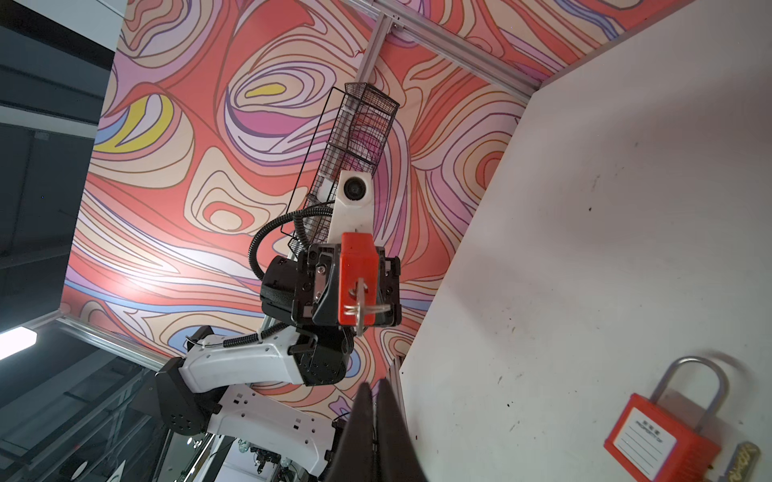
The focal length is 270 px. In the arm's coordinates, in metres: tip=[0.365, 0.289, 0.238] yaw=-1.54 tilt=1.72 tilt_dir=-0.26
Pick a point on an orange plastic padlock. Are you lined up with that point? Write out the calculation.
Orange plastic padlock: pixel (663, 452)
Spot straight below the gripper: below the picture
Error right in the picture ≈ 0.011 m
Error up in the picture ≈ 0.063 m
Picture right, in the arm's axes = (cos(yaw), sin(yaw)) = (cos(-1.54), sin(-1.54)) = (0.031, -1.000)
Picture up, in the arm's axes = (-sin(yaw), cos(yaw)) = (1.000, 0.031)
Move = error right × picture right + error up × picture up = 0.011 × (0.031, -1.000) + 0.063 × (1.000, 0.031) = (0.063, -0.009) m
Goal = tip + move = (0.365, 0.289) + (0.063, -0.009) = (0.428, 0.280) m
Length of the move = √(0.063² + (-0.009)²) = 0.064 m
Lined up (within 0.02 m)? 0.064 ≥ 0.02, so no
